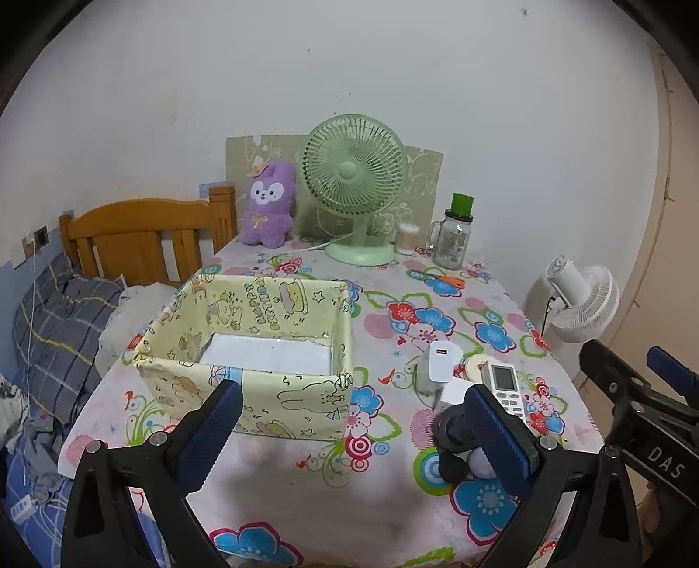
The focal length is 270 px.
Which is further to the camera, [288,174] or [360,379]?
[288,174]

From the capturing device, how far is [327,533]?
0.534 feet

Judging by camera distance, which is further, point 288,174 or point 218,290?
point 288,174

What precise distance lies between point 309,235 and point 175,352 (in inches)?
22.18

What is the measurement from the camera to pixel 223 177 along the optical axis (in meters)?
0.645

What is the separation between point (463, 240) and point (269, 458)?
0.600 metres

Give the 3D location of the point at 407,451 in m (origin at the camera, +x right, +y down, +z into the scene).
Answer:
(0.056, 0.148, 0.240)

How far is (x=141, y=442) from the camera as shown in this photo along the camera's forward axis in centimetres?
19.2

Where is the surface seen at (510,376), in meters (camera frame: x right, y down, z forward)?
(0.204, 0.092, 0.297)

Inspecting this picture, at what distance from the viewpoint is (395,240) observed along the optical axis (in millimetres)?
696

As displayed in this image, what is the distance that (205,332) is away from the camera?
1.036 ft

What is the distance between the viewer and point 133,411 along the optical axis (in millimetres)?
219

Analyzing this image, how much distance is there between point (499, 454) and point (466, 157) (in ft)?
2.485

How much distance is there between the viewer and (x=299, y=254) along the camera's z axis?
62.4 centimetres

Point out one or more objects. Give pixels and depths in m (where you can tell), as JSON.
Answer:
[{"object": "bed", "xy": [66, 315]}, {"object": "purple plush", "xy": [268, 203], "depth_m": 0.601}, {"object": "cotton-swab tub", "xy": [407, 238], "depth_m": 0.672}, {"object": "yellow cartoon-print box", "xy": [245, 350], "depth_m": 0.329}, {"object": "green desk fan", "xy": [356, 184], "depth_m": 0.469}, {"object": "tall white charger", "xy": [441, 361], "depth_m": 0.276}]

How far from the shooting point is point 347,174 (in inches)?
17.97

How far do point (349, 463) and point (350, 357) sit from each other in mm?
109

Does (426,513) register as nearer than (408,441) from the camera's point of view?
Yes
